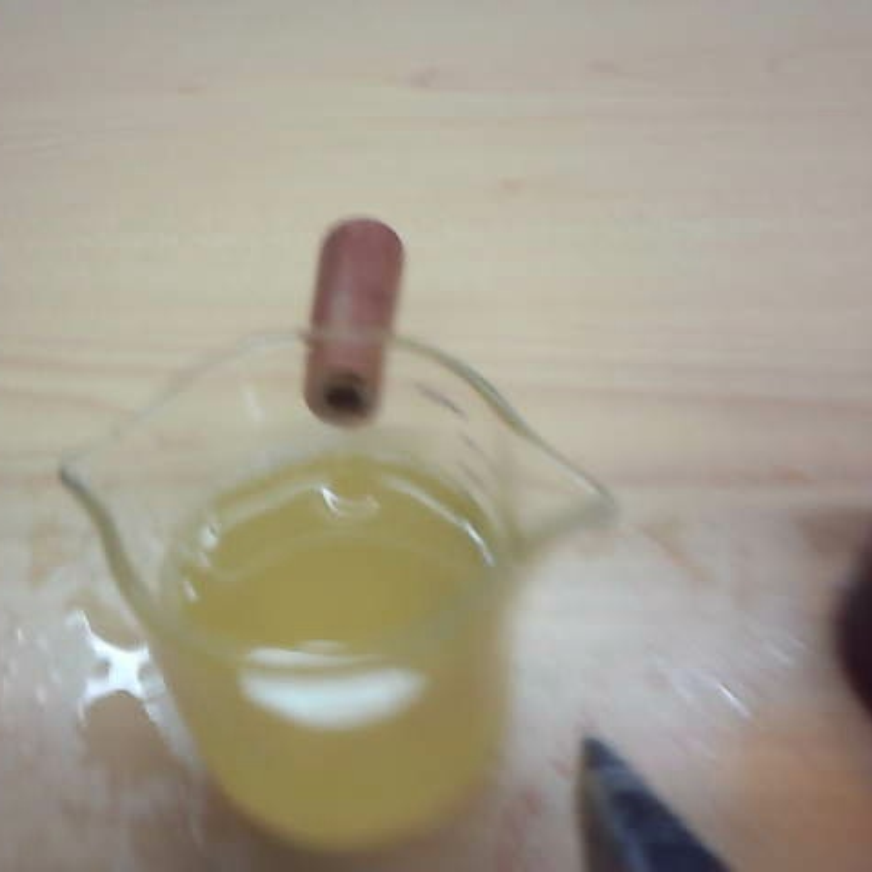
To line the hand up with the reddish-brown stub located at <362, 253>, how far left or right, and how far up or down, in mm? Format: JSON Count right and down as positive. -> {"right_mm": 13, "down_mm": -28}
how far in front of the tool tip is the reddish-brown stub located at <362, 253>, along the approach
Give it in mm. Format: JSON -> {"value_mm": 92}
